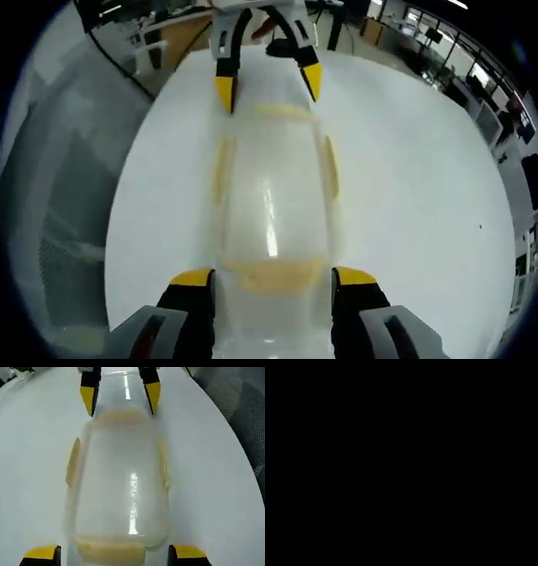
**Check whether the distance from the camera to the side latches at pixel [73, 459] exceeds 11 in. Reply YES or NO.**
NO.

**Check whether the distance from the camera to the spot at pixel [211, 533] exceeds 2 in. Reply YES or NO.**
YES.

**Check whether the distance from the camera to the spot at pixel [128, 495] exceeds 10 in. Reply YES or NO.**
NO.

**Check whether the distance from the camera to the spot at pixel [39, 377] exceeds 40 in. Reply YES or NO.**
NO.

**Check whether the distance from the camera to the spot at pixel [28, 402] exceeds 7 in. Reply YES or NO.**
YES.

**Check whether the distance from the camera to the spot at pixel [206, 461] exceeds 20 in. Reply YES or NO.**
NO.

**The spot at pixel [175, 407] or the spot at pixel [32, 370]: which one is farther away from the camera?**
The spot at pixel [32, 370].

